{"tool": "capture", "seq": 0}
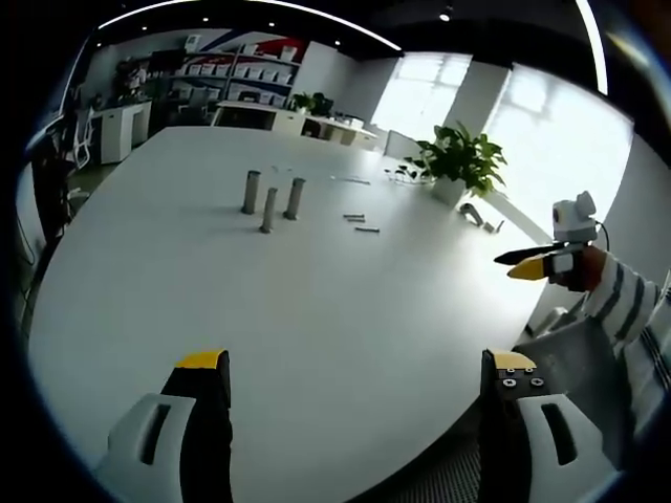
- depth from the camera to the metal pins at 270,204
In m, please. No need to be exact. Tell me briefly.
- About 0.3 metres from the camera.
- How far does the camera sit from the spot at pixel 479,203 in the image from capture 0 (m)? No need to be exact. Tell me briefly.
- Maybe 1.3 metres.
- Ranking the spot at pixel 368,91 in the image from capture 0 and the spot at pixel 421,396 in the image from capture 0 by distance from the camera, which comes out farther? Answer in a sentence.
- That's the spot at pixel 368,91 in the image from capture 0.
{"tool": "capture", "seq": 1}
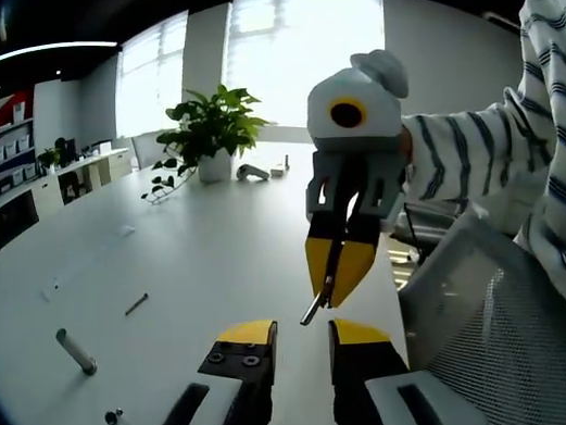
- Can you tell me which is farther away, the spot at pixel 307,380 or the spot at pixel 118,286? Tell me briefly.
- The spot at pixel 118,286 is further.
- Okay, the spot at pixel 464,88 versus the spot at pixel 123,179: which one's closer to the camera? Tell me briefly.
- The spot at pixel 123,179 is in front.
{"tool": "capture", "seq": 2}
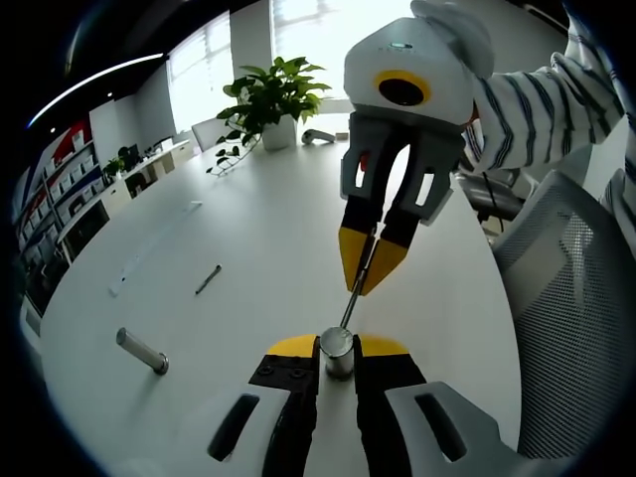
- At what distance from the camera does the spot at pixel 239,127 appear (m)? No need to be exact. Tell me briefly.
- About 0.6 metres from the camera.
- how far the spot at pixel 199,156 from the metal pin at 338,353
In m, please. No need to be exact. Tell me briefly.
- That's roughly 1.2 metres.
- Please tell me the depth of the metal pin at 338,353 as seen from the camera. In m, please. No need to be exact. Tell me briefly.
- Estimated at 0.1 metres.
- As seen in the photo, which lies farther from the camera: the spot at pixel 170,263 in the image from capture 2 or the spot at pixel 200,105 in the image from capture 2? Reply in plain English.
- Probably the spot at pixel 200,105 in the image from capture 2.
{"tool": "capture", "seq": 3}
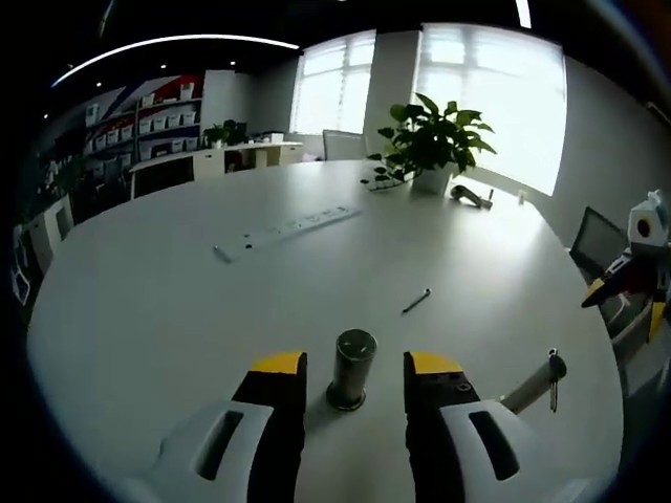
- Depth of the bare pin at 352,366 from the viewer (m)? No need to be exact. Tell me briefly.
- Depth: 0.1 metres.
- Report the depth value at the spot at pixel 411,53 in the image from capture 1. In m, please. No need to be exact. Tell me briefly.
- Roughly 1.6 metres from the viewpoint.
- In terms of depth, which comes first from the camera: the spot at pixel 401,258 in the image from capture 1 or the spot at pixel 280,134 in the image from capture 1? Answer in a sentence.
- That's the spot at pixel 401,258 in the image from capture 1.
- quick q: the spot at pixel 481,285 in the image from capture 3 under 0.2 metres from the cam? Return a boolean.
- False
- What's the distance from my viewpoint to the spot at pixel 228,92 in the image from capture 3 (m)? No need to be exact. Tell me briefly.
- Depth: 3.4 metres.
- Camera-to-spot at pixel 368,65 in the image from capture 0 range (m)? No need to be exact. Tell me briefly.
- About 3.8 metres from the camera.
